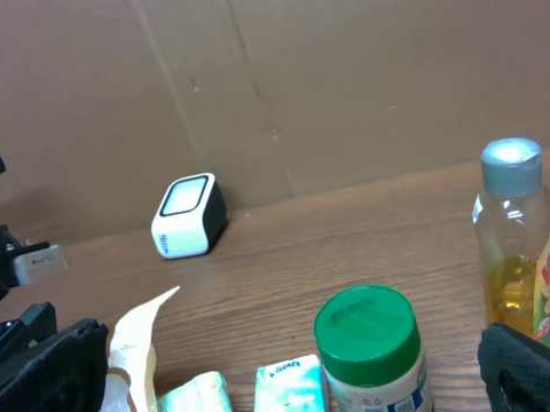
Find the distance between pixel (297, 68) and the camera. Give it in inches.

about 22.0 in

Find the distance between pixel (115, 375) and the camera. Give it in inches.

about 11.6 in

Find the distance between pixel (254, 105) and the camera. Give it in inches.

about 23.6 in

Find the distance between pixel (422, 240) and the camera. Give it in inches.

about 16.6 in

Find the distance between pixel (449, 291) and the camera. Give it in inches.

about 13.4 in

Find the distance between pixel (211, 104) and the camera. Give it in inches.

about 24.3 in

